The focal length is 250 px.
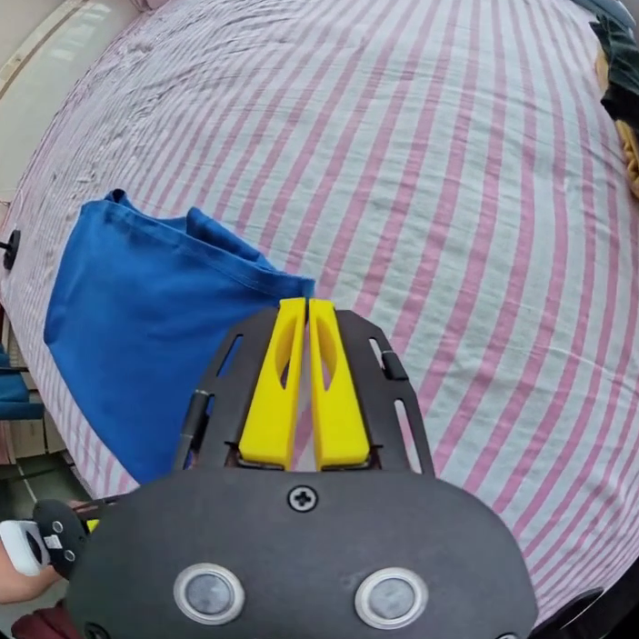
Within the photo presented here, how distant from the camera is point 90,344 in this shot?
269 mm

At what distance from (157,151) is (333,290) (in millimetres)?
341

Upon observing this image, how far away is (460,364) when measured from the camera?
0.164 meters

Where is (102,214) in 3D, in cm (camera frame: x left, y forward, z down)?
(35.3, 29.5, -16.6)

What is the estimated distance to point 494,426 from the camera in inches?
5.99

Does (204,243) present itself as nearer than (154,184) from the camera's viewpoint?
Yes

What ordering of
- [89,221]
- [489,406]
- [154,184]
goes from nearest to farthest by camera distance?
[489,406], [154,184], [89,221]

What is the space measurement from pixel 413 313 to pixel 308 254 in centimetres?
9.4

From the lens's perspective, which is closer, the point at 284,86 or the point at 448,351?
the point at 448,351

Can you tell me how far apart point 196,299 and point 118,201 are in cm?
25.2

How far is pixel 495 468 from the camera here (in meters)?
0.146

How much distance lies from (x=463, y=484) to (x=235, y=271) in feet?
0.818

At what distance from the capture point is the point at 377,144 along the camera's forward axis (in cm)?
19.3

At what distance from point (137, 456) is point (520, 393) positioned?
0.386 m

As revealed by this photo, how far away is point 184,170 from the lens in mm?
251

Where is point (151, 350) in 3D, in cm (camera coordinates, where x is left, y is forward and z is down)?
(17.7, 23.1, 3.5)

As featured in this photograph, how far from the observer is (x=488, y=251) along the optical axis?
0.529 feet

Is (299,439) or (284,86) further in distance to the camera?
(284,86)

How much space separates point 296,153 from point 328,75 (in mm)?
125

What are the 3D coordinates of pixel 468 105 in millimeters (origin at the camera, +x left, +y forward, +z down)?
(-151, 168, -204)

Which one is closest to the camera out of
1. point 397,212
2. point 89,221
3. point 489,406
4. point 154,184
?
point 489,406

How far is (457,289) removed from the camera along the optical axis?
0.167 meters

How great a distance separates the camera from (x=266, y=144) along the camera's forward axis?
0.224 m
